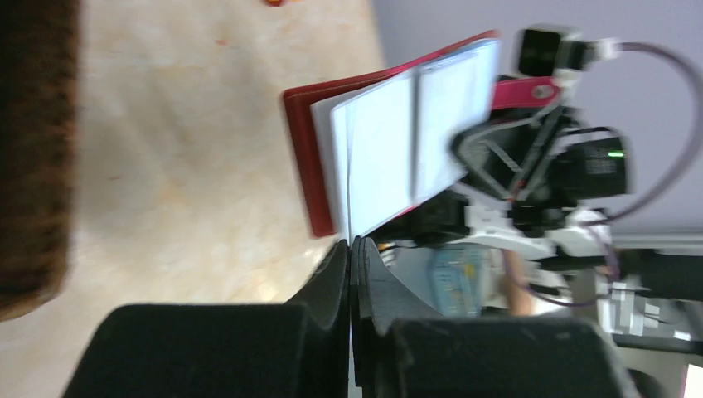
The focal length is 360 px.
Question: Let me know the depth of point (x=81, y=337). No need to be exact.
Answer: 21 centimeters

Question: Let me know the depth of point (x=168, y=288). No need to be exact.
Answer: 26 centimeters

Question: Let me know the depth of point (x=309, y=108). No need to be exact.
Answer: 14 centimeters

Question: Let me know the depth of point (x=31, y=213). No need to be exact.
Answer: 17 centimeters

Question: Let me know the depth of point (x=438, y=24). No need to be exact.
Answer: 69 centimeters

